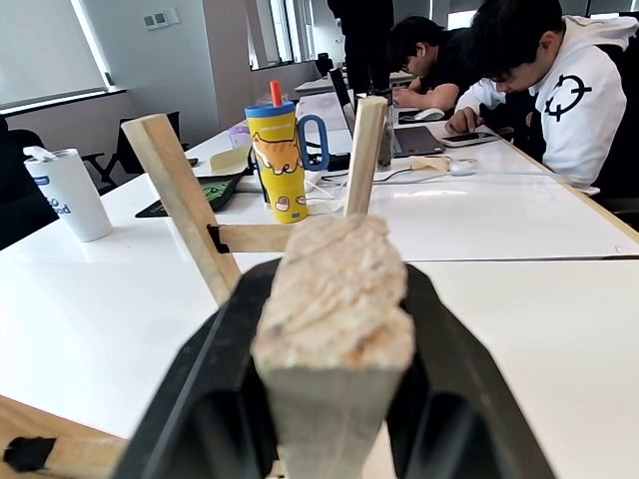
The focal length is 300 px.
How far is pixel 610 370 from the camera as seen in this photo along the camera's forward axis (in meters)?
0.261

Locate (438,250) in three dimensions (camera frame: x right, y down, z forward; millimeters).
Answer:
(166, -5, 445)

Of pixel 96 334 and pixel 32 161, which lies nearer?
pixel 96 334

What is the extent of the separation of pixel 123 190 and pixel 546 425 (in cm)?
107.2

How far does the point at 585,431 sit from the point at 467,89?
1.308 meters

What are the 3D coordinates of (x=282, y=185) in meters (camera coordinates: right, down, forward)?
(-0.078, -0.124, 0.542)

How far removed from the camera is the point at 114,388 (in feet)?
1.007

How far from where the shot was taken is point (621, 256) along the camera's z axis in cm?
38.7

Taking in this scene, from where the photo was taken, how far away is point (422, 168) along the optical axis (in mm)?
752

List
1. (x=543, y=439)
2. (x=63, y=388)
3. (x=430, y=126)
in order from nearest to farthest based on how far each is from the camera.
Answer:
1. (x=543, y=439)
2. (x=63, y=388)
3. (x=430, y=126)

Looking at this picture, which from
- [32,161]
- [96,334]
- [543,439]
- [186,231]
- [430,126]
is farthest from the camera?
[430,126]

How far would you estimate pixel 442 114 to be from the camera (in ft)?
3.837

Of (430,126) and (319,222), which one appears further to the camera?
(430,126)

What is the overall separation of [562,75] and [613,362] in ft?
2.371

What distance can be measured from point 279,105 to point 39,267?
20.38 inches

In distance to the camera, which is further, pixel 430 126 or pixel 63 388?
pixel 430 126

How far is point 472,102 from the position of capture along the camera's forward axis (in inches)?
41.75

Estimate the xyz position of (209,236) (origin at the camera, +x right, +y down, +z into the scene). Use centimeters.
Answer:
(-6.1, -1.0, 15.8)

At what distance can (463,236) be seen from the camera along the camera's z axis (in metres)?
0.472

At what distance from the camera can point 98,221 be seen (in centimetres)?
61.5

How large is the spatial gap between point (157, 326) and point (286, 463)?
0.363m

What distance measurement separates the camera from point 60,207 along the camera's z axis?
573mm

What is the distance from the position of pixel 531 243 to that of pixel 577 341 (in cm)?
18.1
